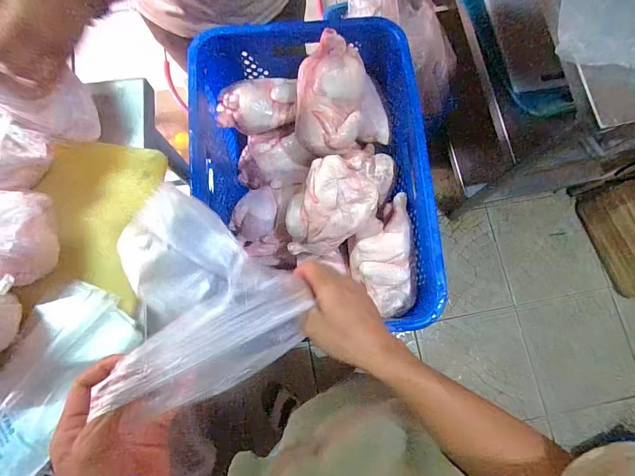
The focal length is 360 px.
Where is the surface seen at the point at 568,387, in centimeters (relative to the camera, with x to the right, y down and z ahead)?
(92.7, 55.2, 132.7)

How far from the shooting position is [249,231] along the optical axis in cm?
67.3

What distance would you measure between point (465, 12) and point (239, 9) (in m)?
0.736

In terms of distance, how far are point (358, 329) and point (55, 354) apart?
388 mm

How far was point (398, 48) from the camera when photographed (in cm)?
60.4

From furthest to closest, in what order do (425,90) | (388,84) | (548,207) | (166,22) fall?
1. (548,207)
2. (425,90)
3. (166,22)
4. (388,84)

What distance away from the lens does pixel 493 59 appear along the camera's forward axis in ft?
3.437

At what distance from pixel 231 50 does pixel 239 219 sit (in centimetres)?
30.2

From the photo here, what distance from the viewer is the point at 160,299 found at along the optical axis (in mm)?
346

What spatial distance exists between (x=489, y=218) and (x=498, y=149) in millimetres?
397

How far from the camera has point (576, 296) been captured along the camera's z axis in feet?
4.568

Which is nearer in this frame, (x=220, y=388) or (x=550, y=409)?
(x=220, y=388)

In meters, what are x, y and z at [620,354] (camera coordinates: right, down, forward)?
(1.157, 0.447, 1.373)

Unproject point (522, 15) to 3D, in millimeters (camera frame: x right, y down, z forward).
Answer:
(545, -591, 956)

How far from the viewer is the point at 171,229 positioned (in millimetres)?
342

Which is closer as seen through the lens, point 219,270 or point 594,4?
point 219,270

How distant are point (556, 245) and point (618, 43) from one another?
3.168 feet

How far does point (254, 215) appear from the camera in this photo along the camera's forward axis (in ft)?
2.170

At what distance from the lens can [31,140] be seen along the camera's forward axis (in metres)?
0.459

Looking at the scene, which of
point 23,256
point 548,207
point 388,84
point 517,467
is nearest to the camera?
point 517,467

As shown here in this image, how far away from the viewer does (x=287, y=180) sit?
68.7 centimetres

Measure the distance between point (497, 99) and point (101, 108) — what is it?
101.5 cm

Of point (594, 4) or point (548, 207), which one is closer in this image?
point (594, 4)
